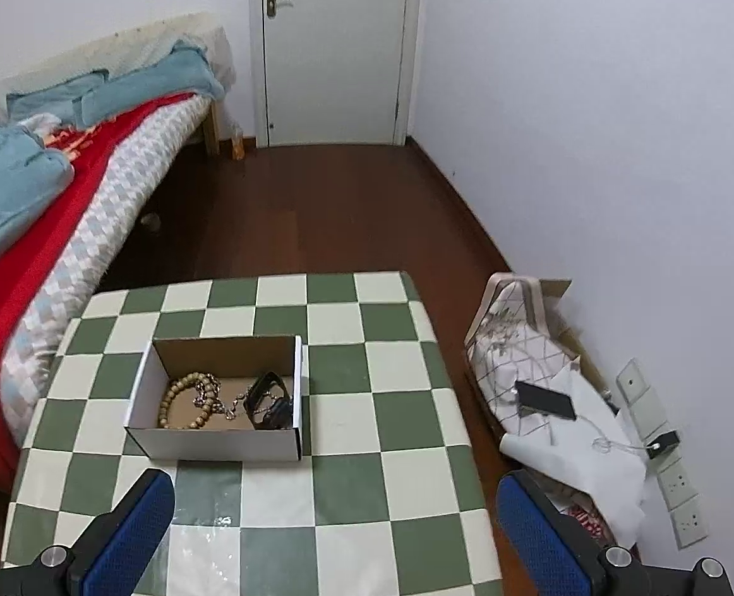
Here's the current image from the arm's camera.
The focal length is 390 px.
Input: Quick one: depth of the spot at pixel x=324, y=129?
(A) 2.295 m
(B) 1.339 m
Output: (A)
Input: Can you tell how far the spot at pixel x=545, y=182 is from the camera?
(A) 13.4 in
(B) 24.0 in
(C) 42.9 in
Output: (C)
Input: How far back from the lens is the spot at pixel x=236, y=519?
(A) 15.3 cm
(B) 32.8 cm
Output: (B)
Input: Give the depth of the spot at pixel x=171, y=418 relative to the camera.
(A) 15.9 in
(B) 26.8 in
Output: (A)
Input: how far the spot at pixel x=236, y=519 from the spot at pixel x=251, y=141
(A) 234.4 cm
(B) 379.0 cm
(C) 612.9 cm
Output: (A)
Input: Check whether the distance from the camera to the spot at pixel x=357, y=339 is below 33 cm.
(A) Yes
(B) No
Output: (B)
